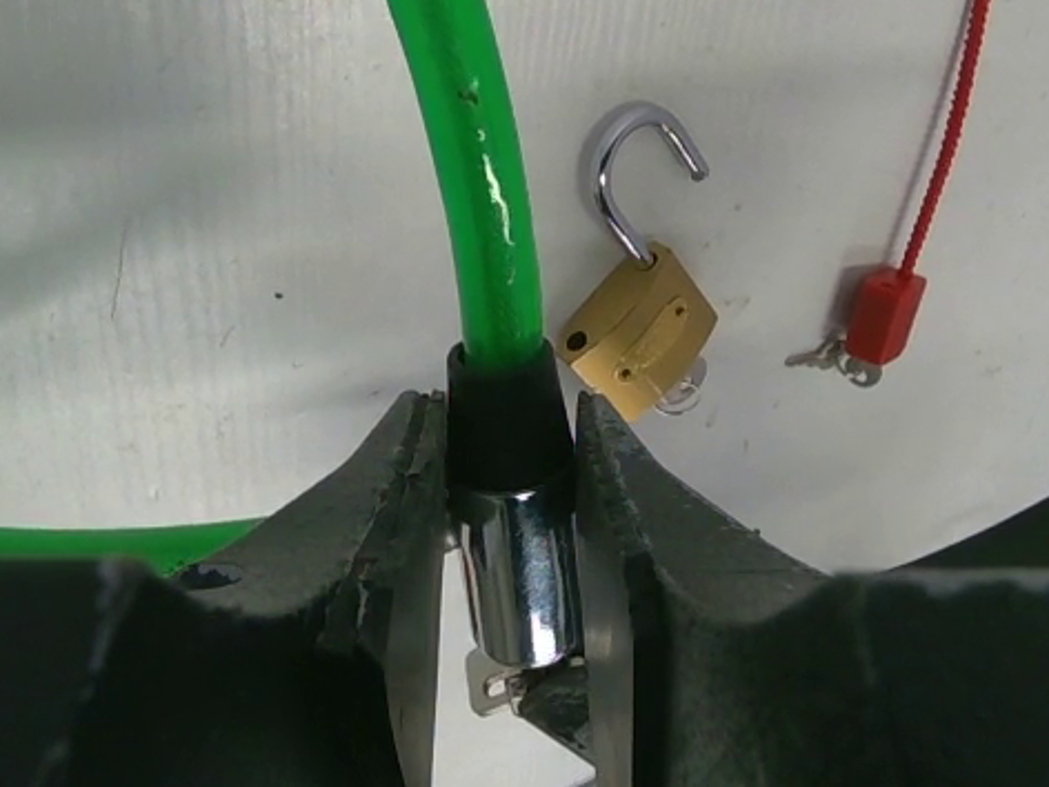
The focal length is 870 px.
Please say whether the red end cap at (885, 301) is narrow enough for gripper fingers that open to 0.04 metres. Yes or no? Yes
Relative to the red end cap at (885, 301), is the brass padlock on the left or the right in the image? Left
